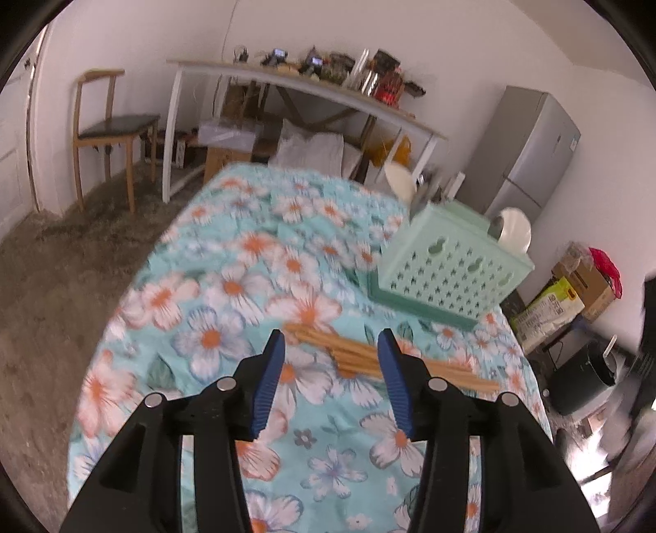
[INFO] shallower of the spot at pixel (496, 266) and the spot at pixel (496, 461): The spot at pixel (496, 461)
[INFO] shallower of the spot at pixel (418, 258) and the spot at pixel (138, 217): The spot at pixel (418, 258)
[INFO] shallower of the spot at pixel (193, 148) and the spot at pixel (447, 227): The spot at pixel (447, 227)
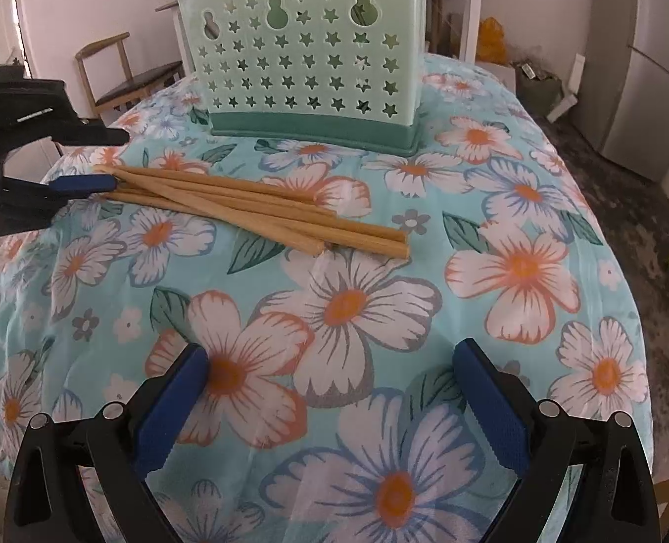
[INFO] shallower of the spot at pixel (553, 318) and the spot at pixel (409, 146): The spot at pixel (553, 318)
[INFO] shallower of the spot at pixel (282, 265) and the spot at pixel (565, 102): The spot at pixel (282, 265)
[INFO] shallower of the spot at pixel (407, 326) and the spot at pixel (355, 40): The spot at pixel (407, 326)
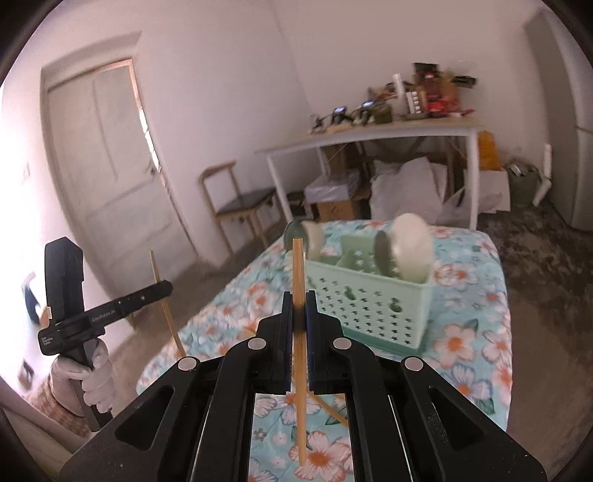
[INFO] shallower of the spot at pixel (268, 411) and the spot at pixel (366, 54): The spot at pixel (268, 411)
